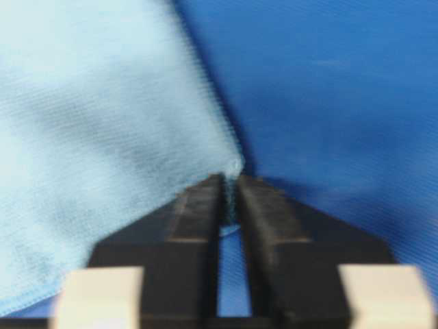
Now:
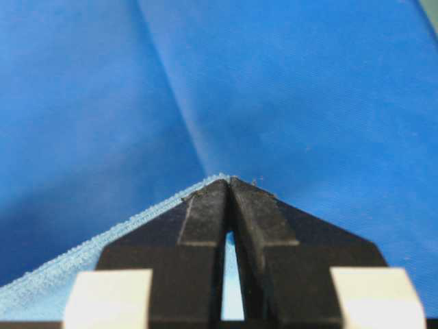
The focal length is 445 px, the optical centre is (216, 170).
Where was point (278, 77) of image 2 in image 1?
out of view
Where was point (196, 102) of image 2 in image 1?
out of view
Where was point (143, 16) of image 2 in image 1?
out of view
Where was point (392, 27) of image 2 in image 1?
out of view
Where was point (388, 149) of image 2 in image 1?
out of view
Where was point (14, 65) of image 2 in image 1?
out of view
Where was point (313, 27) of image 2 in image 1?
out of view
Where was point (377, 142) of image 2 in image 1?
out of view
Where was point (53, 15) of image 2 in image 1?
out of view
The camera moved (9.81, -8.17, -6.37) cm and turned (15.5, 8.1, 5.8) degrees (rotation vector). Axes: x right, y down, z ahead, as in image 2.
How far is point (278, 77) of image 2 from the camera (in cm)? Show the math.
Match in image 1: out of view, so can't triangulate
Estimated depth ≈ 27.0 cm
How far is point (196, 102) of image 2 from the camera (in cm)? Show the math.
Match in image 1: out of view, so can't triangulate
Estimated depth ≈ 26.3 cm
